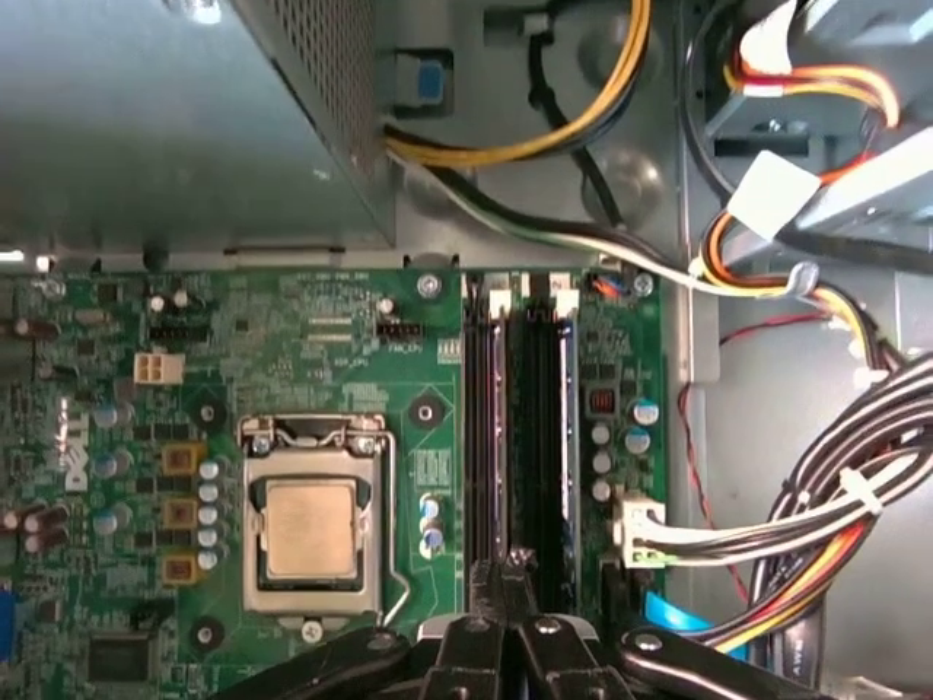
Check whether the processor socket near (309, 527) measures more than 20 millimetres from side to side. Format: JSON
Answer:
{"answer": true}
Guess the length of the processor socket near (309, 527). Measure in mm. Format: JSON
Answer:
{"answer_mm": 67}
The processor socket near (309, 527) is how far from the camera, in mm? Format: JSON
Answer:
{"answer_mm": 192}
